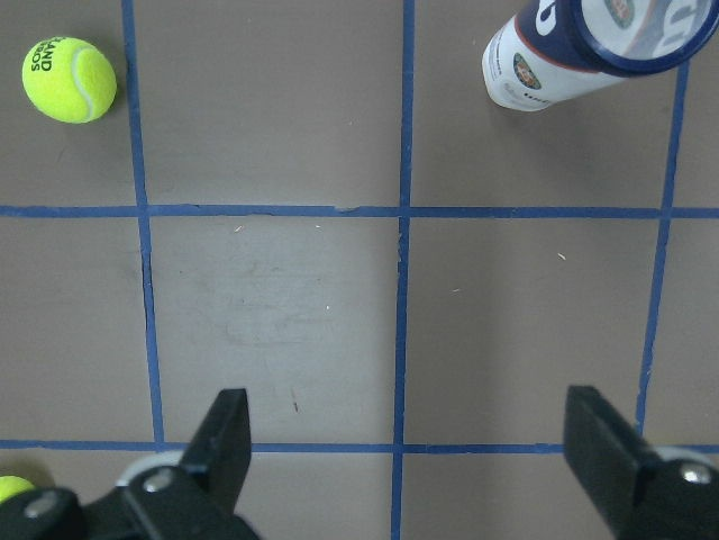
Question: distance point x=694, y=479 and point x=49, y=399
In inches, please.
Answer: about 22.2 in

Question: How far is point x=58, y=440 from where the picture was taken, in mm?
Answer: about 520 mm

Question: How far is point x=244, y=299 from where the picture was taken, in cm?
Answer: about 49.1 cm

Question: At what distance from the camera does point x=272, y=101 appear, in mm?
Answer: about 455 mm

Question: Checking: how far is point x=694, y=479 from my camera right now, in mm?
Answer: about 95 mm

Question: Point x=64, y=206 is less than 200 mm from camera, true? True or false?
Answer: false

